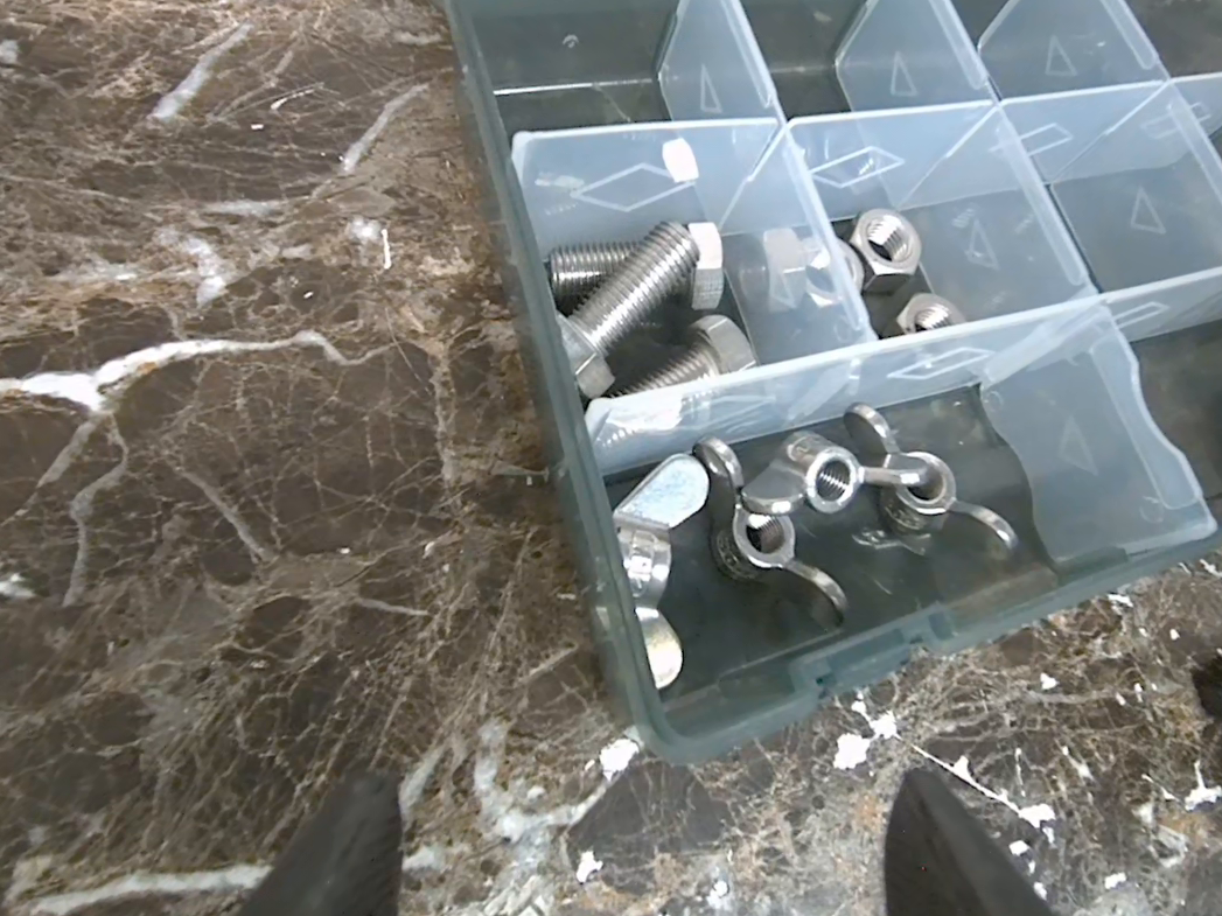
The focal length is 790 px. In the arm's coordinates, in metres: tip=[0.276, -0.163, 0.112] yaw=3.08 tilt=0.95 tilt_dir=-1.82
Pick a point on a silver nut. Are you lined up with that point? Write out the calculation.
Silver nut: pixel (886, 242)
Spot straight below the gripper: (529, 799)
Gap right in the image ~ 0.111 m
Gap up in the image ~ 0.158 m
Image right, in the arm's axes = (cos(yaw), sin(yaw)) = (cos(3.08), sin(3.08)) = (-0.998, 0.062)
Image up, in the arm's axes = (-sin(yaw), cos(yaw)) = (-0.062, -0.998)
Move = gap right * image right + gap up * image up = 0.111 * (-0.998, 0.062) + 0.158 * (-0.062, -0.998) = (-0.121, -0.151) m
New position = tip + move = (0.276, -0.163) + (-0.121, -0.151) = (0.155, -0.314) m
Length of the move = sqrt((-0.121)**2 + (-0.151)**2) = 0.193 m
Lined up (within 0.02 m)? 0.193 >= 0.02, so no
